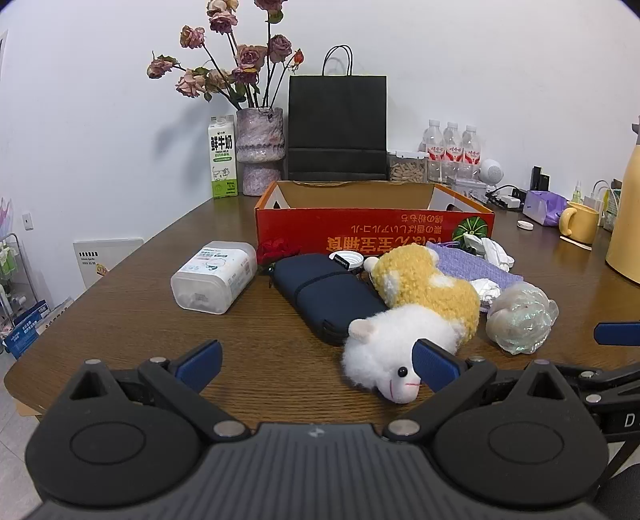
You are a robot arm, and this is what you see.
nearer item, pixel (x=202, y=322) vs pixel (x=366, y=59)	pixel (x=202, y=322)
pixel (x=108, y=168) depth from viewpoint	0.88 m
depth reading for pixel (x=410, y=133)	0.81 m
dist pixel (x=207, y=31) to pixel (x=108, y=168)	0.61 m
